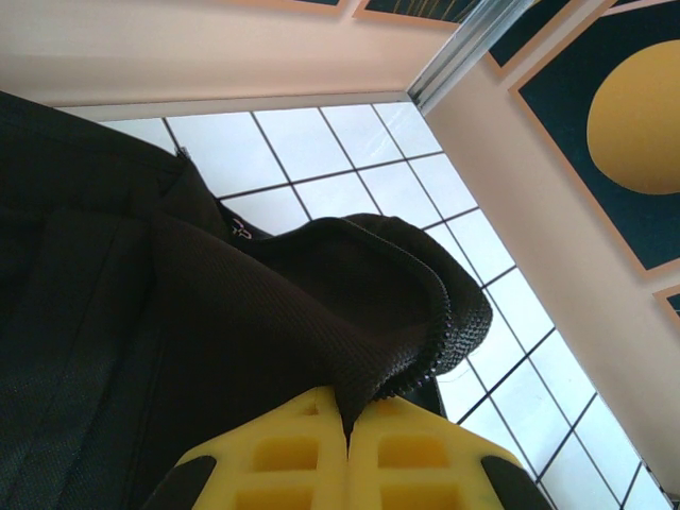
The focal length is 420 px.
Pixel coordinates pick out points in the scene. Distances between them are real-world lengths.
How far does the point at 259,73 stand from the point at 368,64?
0.171 m

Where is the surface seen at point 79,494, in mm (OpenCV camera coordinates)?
(-142, 130, 228)

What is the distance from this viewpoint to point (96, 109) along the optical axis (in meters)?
0.374

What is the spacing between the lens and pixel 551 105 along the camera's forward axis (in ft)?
1.921

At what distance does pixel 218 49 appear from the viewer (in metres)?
0.411

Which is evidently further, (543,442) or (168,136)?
(543,442)

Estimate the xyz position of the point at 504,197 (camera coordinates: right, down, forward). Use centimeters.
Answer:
(26.4, -9.6, 66.5)

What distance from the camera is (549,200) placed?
0.621 meters

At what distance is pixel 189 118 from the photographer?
0.422 m

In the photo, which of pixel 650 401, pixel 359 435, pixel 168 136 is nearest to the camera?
pixel 359 435

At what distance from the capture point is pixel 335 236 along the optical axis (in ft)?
0.409

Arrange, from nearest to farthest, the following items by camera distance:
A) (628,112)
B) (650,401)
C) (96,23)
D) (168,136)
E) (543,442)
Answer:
(96,23), (168,136), (543,442), (628,112), (650,401)

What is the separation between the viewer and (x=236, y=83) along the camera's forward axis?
1.526 feet

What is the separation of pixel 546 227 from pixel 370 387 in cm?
64.0

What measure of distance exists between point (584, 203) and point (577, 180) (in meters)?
0.035

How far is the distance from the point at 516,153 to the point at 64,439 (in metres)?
0.642

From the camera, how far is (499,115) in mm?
640

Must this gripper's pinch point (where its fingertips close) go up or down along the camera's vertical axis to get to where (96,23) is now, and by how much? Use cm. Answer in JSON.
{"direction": "up", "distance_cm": 21.6}

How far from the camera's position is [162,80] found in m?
0.405

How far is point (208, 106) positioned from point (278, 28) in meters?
0.108

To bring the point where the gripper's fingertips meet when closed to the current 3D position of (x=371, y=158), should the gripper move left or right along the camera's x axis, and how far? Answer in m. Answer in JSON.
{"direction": "right", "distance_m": 0.042}

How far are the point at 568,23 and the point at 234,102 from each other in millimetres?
446

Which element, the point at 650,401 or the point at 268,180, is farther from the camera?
the point at 650,401

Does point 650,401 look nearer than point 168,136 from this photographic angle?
No

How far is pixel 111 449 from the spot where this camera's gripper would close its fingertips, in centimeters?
21.9

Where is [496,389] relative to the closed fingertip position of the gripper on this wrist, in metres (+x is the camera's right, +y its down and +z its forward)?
(0.179, 0.116, 0.381)

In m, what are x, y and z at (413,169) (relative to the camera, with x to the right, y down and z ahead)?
(0.105, -0.121, 0.580)
